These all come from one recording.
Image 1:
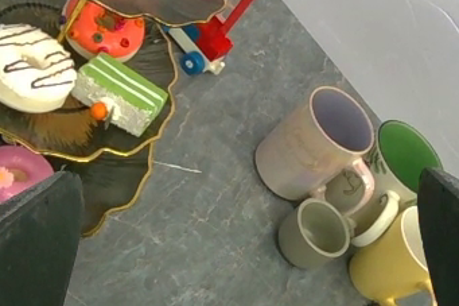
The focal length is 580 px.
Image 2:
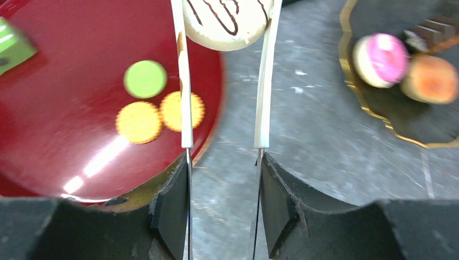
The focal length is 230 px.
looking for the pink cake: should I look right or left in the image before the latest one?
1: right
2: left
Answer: 2
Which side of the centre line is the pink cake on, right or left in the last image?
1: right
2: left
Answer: 1
